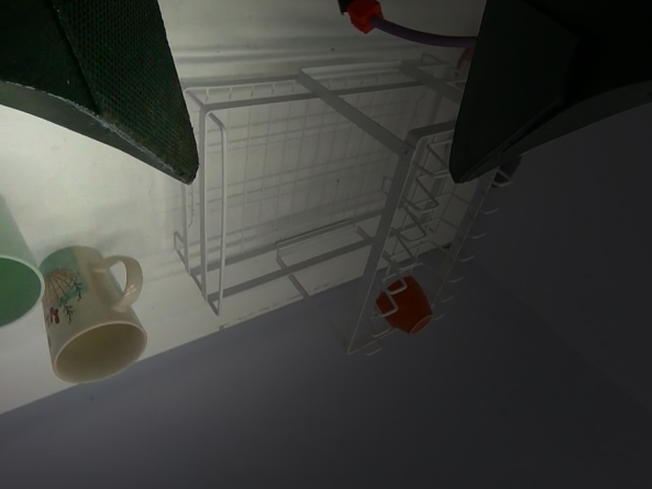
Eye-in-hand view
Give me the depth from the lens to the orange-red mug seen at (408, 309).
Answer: Roughly 524mm from the viewpoint.
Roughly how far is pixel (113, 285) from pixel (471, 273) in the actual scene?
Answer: About 862mm, straight-line.
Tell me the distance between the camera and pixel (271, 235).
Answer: 699mm.
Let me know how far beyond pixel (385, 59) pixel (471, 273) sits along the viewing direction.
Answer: 488mm, approximately.
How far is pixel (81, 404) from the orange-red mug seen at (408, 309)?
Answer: About 533mm.
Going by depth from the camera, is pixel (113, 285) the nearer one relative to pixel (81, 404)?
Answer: Yes.
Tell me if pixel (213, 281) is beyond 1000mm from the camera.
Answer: No.
